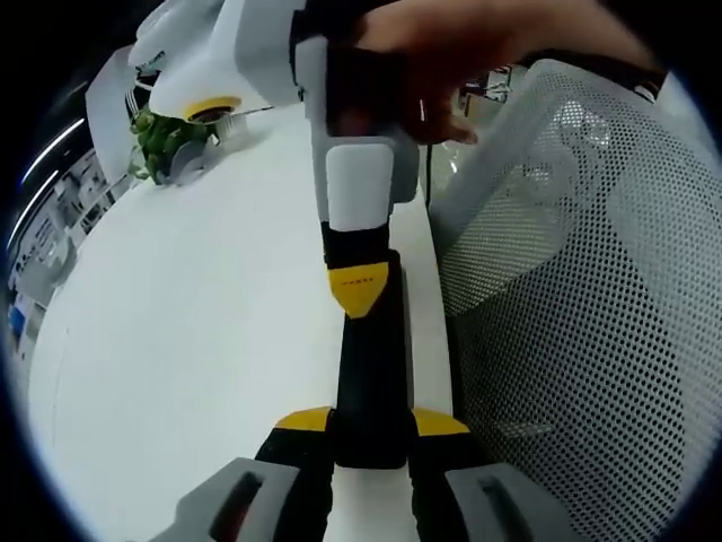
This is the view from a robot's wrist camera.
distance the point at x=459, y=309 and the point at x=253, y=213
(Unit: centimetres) 25.3 centimetres
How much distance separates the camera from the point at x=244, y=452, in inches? 4.2 inches
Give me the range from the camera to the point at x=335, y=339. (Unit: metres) 0.158 metres
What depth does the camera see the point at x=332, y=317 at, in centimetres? 16.8 centimetres
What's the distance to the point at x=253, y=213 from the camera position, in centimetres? 25.5 centimetres
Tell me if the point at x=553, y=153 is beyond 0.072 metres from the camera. yes
